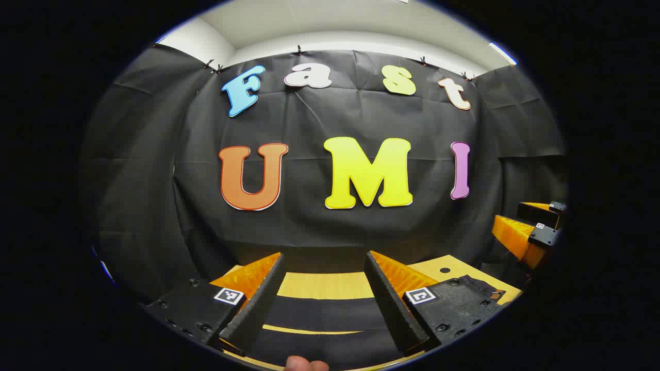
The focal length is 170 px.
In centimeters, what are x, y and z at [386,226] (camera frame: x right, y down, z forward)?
(25.3, 18.5, 66.9)

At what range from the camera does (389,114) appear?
27.14 inches

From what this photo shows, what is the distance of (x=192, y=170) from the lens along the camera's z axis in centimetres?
61.5

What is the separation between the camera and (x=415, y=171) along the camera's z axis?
2.233 ft

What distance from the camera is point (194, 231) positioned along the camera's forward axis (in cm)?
60.9

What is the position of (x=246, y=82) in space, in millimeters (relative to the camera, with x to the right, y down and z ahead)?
(-467, -691, 663)

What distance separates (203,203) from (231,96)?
66.0 centimetres

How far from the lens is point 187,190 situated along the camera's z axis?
0.605 m

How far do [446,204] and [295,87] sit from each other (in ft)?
3.329

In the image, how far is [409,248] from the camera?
2.182 feet

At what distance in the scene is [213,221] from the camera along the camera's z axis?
637mm

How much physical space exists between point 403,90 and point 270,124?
0.741 m

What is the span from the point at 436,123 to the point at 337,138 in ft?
1.864

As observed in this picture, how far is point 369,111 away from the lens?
68.8 centimetres
